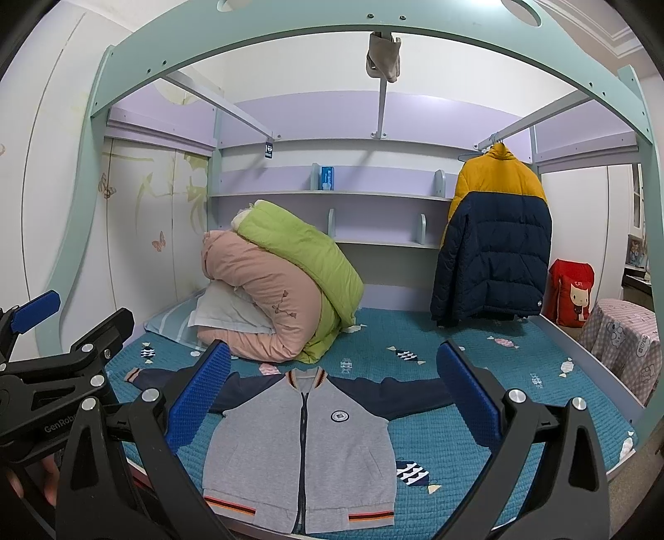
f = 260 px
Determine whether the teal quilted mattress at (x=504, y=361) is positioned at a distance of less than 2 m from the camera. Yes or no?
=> Yes.
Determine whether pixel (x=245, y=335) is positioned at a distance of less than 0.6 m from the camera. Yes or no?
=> No.
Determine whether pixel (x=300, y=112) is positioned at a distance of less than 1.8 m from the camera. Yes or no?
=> Yes.
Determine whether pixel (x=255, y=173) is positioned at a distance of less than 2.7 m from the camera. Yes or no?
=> Yes.
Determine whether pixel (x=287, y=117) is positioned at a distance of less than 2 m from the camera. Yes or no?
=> Yes.
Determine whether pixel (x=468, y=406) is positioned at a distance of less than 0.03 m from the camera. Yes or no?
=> No.
